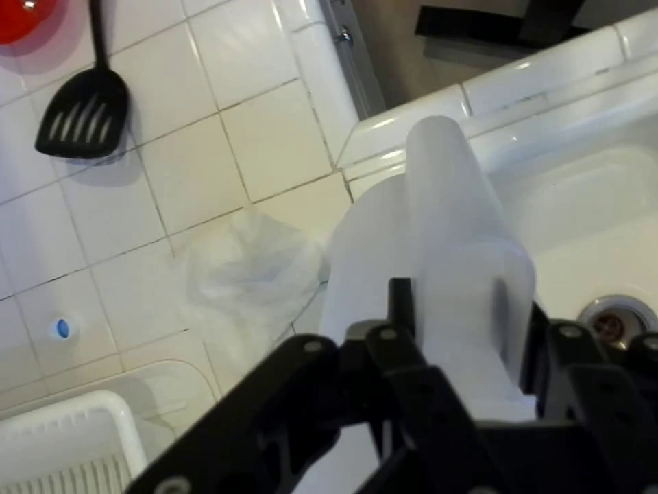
### Would you say pixel (489, 331) sits under 10 in away from the camera? (yes/no)
Yes.

### Would you say pixel (252, 423) sits under 2.6 in away from the camera? (yes/no)
No.

### Would you say pixel (497, 90) sits under 9 in away from the camera? (yes/no)
No.

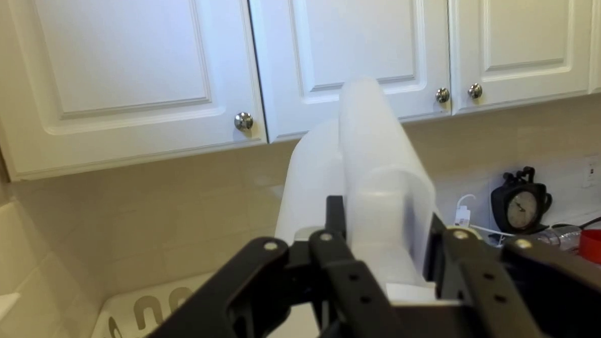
### Would you say pixel (488, 331) sits under 2 in away from the camera? (yes/no)
No.

### Would you say pixel (586, 199) sits under 90 in away from the camera? (yes/no)
Yes.

### Would you say pixel (316, 83) sits under 20 in away from the camera? (yes/no)
No.

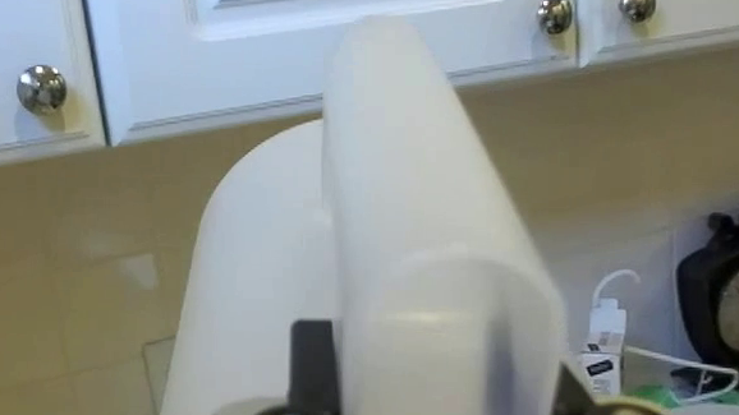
### Would you say pixel (78, 346) sits under 90 in away from the camera? (yes/no)
Yes.

### Would you say pixel (342, 353) sits under 4 in away from the camera? (yes/no)
No.

### Would you say pixel (707, 27) sits under 50 in away from the camera? (yes/no)
Yes.

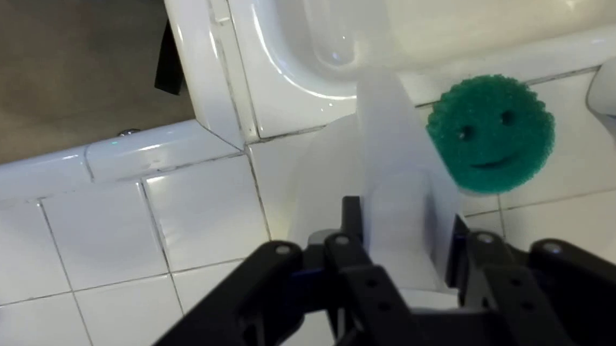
### Would you say pixel (524, 343) sits under 1.5 in away from the camera? (yes/no)
No.

### Would you say pixel (384, 262) sits under 3 in away from the camera? (yes/no)
No.

### Would you say pixel (231, 206) sits under 30 in away from the camera? (yes/no)
Yes.

